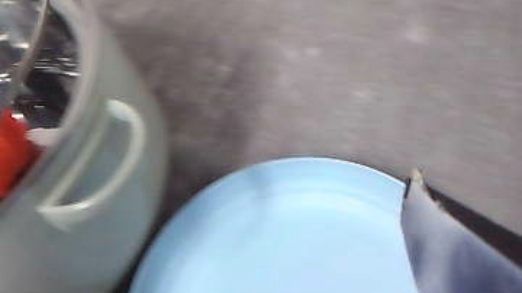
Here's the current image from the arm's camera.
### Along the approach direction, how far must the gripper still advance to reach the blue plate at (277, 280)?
0.204 metres

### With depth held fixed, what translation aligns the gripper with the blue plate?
0.049 metres right / 0.187 metres down

